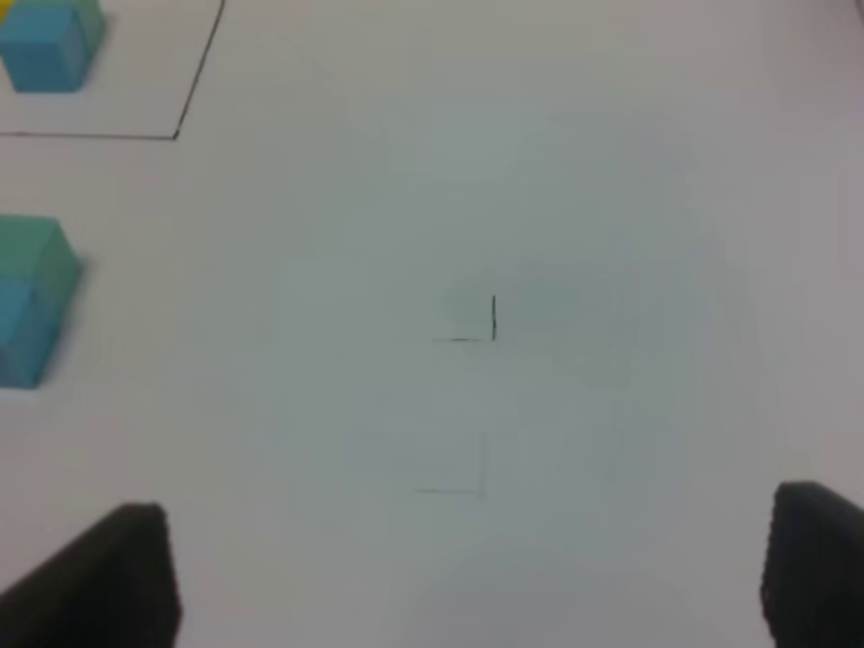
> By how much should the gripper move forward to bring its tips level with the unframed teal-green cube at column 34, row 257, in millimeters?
297 mm
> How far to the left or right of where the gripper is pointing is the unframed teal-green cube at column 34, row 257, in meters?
0.201 m to the left
